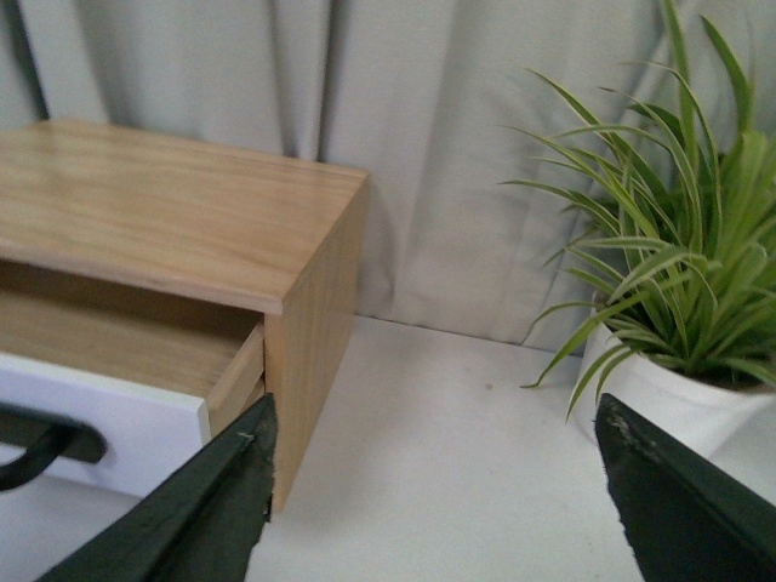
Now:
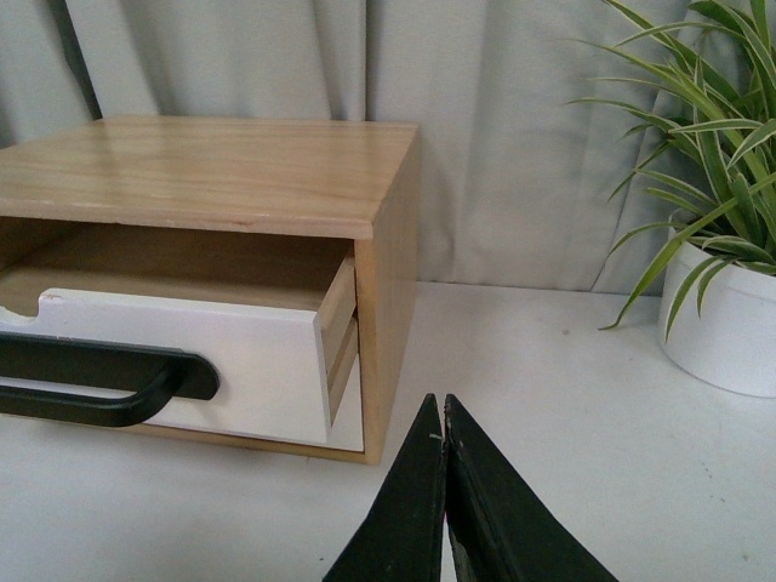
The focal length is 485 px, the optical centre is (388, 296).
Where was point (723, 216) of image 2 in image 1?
[639, 303]
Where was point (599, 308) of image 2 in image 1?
[525, 364]
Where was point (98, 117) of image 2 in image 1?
[42, 115]
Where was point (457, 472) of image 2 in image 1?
on the gripper
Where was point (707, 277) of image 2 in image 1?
[613, 363]
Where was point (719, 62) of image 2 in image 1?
[653, 155]
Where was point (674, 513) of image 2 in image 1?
out of view
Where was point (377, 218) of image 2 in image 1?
[290, 293]
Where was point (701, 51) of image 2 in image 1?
[637, 144]
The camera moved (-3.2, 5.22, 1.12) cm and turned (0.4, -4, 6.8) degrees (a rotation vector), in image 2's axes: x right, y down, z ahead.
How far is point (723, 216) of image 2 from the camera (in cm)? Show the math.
Same point in image 1: (639, 303)
Lens distortion: small
Without the rotation = (639, 303) rotated by (-0.4, 4, -6.8) degrees = (683, 274)
Disparity in y = 274 - 216 = 58 px
Pixels from centre = 274 - 296 = -22 px
Depth = (focal length * move down - pixels from centre * move ahead) / disparity = (485 * 5.22 - (-22) * 1.12) / 58 = (2531.7 - (-24.64)) / 58 = 2556.34 / 58 = 44.1 cm
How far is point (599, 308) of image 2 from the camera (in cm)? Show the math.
Same point in image 1: (525, 364)
Lens distortion: small
Without the rotation = (525, 364) rotated by (-0.4, 4, -6.8) degrees = (570, 350)
Disparity in y = 350 - 308 = 42 px
Pixels from centre = 350 - 296 = 54 px
Depth = (focal length * move down - pixels from centre * move ahead) / disparity = (485 * 5.22 - 54 * 1.12) / 42 = (2531.7 - 60.48) / 42 = 2471.22 / 42 = 58.8 cm
